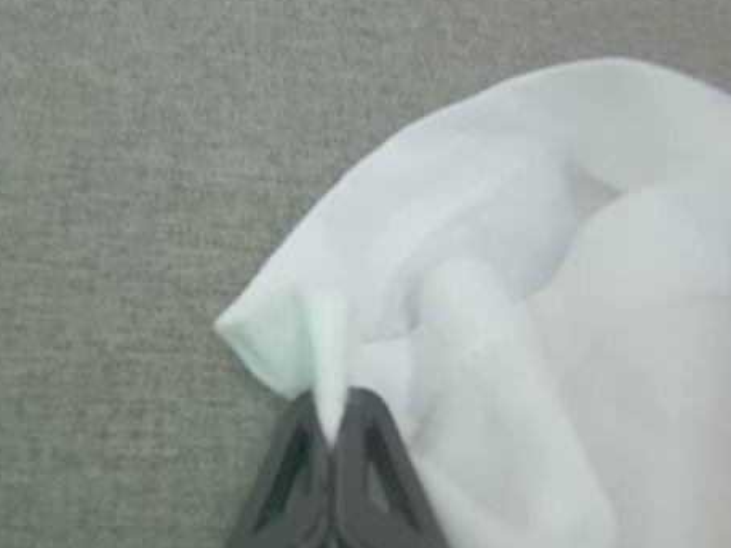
(1) Pixel (232, 163) is less than 20 centimetres from camera, true? Return JSON.
Solution: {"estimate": true}
(2) Distance between pixel (37, 258) and pixel (359, 262) please
Give it in centimeters. Return JSON.
Solution: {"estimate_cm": 4.6}
(3) Need to know the nearer one: pixel (715, 32) or pixel (82, 202). Return JSON.
Solution: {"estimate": "pixel (82, 202)"}
(4) Find the distance between pixel (37, 258) and the camera. Give it in centimeters. Return JSON.
Solution: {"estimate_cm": 11.0}
(5) What's the camera depth reading for pixel (139, 266)? Give it in centimeters. Return JSON.
Solution: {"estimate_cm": 11.3}
(6) how about pixel (173, 312), is it farther than 7 centimetres from the camera
Return JSON.
Solution: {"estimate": true}
